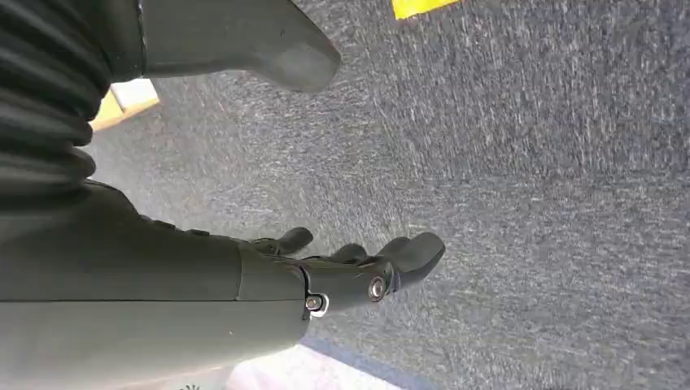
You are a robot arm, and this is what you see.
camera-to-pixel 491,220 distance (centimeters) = 67
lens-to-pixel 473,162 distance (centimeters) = 64
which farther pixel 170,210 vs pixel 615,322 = pixel 170,210
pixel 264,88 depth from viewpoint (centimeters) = 87
